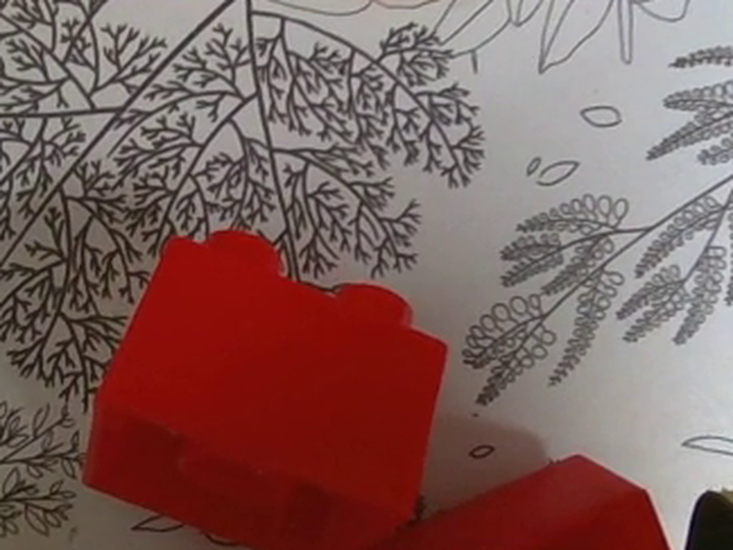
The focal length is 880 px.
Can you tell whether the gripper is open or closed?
No, too little of the gripper is in view to tell whether it is open or closed.
Please estimate how far the spot at 265,159 lies from the spot at 308,23. Measure in metres.
0.02 meters
What's the camera's distance to the floral-printed table @ 722,10, in metres?
0.13 meters
What distance separates the spot at 501,383 from the camera, in metres?
0.12 meters
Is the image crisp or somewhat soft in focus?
Somewhat soft
How far into the scene is the spot at 265,159, counting from the camera, in metres?
0.12 meters
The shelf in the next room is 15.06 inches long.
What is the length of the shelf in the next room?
15.06 inches
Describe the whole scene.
Red plastic toy bricks lie on a white surface printed with black line drawings of branches and leaves. One brick is near the middle with studs showing on top, and another red piece is cut off by the bottom edge. A small dark object shows in the bottom right corner.
